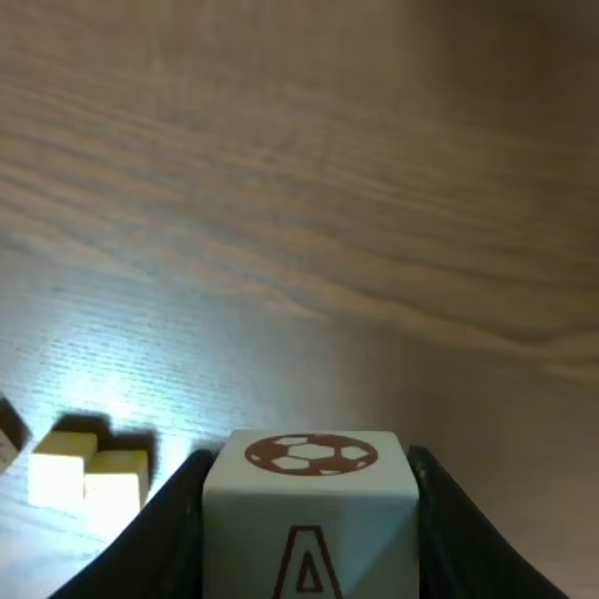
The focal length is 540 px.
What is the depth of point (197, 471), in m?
0.083
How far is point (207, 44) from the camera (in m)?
0.293
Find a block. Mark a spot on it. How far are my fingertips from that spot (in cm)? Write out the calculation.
Where the fingertips would meet: pixel (300, 495), depth ≈ 9.5 cm
Block: pixel (308, 491), depth ≈ 7.5 cm
Forward = object depth − fingertip depth = 7.5 − 9.5 = -2.0 cm
Right of the fingertips ≈ 0.1 cm
Down from the fingertips ≈ -0.8 cm
Straight-line distance = √(forward² + right² + down²) = √((-2.0)² + 0.1² + (-0.8)²) = 2.2 cm
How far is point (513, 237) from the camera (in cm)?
32.9
